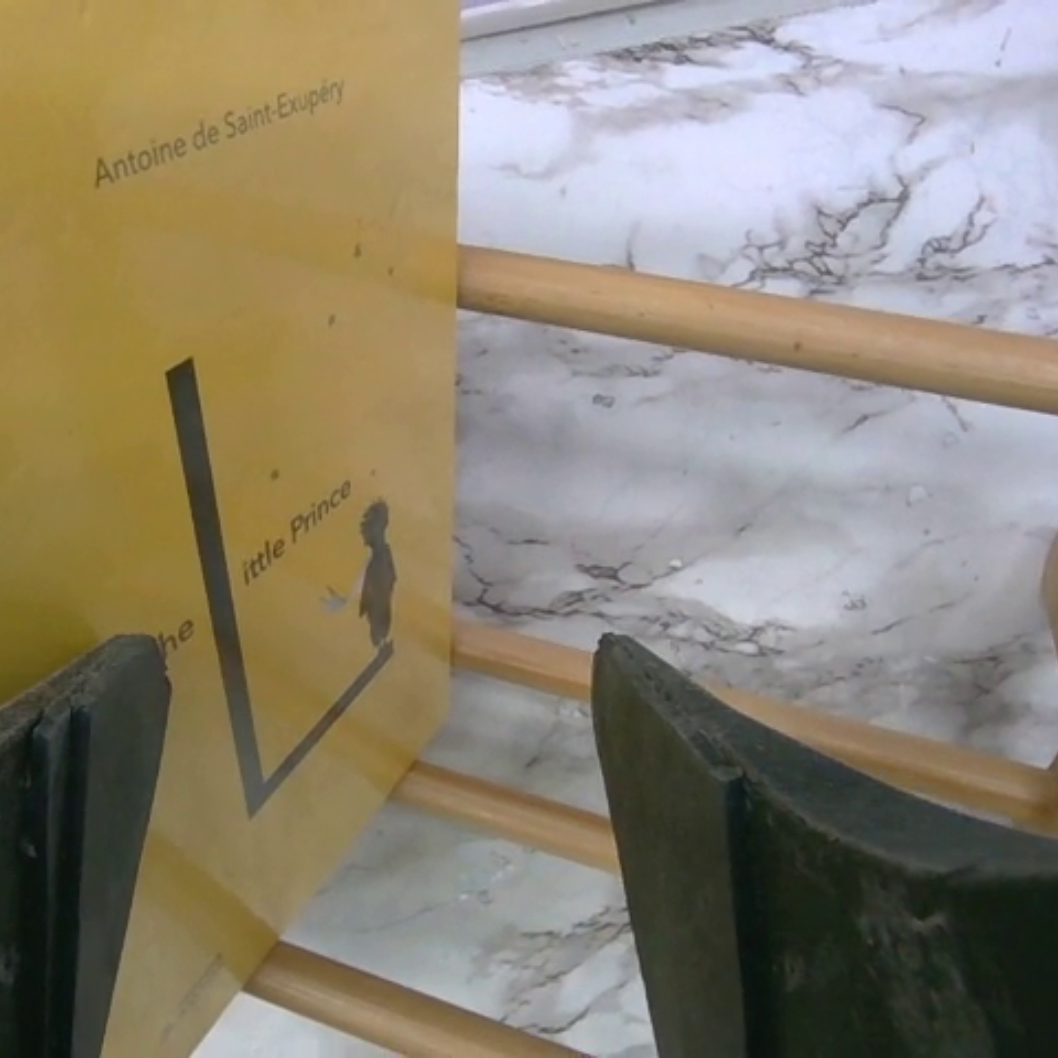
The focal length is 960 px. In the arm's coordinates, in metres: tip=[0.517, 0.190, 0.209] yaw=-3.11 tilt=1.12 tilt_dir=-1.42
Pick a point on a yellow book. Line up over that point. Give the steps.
Yellow book: at (36, 236)
Going straight down, the gripper lands at: (526, 712)
Error right in the image ~ -0.028 m
Error up in the image ~ 0.046 m
Image right, in the arm's axes = (cos(yaw), sin(yaw)) = (cos(-3.11), sin(-3.11)) = (-1.000, -0.032)
Image up, in the arm's axes = (-sin(yaw), cos(yaw)) = (0.032, -1.000)
Move = error right * image right + error up * image up = -0.028 * (-1.000, -0.032) + 0.046 * (0.032, -1.000) = (0.029, -0.045) m
New position = tip + move = (0.517, 0.190) + (0.029, -0.045) = (0.546, 0.145) m
Length of the move = sqrt(0.029**2 + (-0.045)**2) = 0.054 m
Lined up to begin with (within 0.02 m)? 0.054 >= 0.02, so no
